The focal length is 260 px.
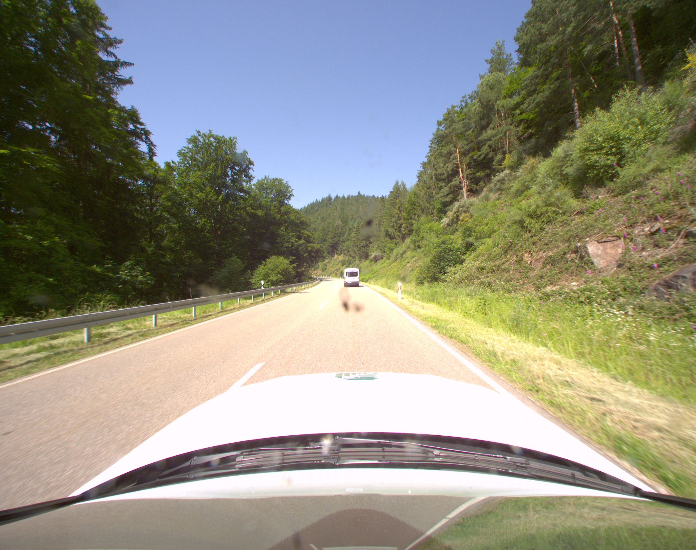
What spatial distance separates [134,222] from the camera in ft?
72.6

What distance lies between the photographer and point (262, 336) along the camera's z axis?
6.73 m

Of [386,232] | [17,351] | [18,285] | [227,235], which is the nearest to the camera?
[17,351]

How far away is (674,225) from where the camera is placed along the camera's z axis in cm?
806

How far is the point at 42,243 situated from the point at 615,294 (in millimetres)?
21025

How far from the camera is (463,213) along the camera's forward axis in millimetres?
33637

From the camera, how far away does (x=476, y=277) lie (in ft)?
50.4

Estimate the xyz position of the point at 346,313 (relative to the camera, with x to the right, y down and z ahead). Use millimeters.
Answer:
(-247, 1579, 10472)

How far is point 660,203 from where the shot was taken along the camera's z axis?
29.4 ft

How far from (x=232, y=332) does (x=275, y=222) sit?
2426 inches

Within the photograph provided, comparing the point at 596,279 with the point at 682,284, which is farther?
the point at 596,279

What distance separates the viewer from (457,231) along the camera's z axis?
117 feet

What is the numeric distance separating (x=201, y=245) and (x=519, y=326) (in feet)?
153

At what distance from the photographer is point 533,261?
12.9 m

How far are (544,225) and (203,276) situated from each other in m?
44.3

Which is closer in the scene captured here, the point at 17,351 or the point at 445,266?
the point at 17,351

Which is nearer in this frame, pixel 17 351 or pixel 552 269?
pixel 17 351

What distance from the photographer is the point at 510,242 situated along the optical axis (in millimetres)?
15110

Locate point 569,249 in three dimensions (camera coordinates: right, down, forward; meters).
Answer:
(9.46, -1.05, 11.35)

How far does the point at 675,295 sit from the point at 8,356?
1389cm

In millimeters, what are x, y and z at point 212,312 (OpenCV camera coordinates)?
(-6100, 1687, 11319)

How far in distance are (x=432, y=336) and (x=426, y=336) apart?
19 cm

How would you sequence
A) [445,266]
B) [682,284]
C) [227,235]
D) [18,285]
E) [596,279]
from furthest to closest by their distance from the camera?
[227,235]
[445,266]
[18,285]
[596,279]
[682,284]
